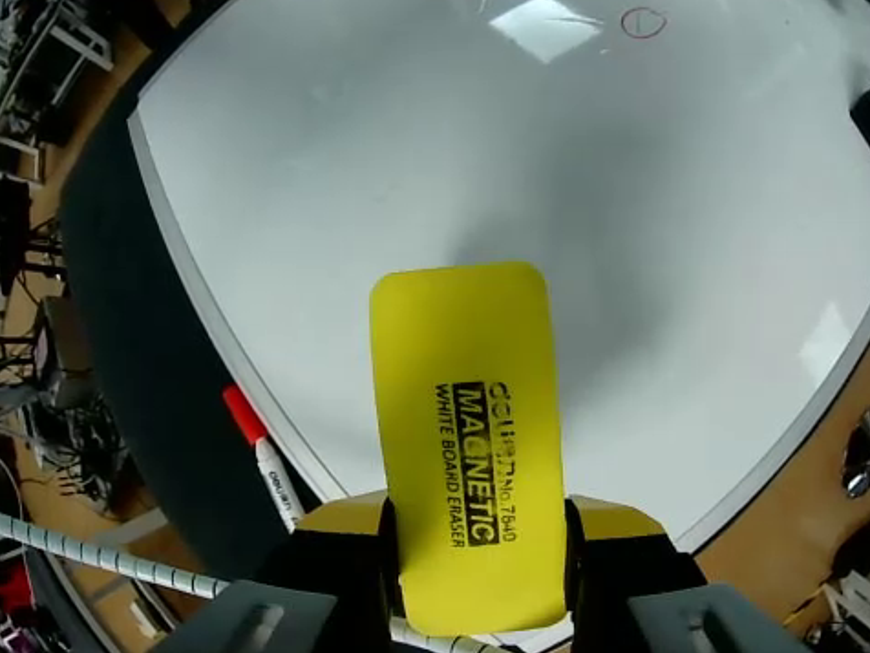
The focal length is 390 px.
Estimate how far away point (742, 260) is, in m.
0.179
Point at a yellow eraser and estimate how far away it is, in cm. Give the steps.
Position in the image: (468, 434)
Edge pixels: (382, 457), (559, 443)
Apparent size = sqrt((559 - 382)^2 + (457 - 443)^2) = 178 px
Physical size ≈ 4.6 cm
Depth = focal length * physical size / apparent size = 390 * 4.6 / 178 = 10.1 cm
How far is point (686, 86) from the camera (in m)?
0.181
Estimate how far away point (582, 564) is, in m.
0.073
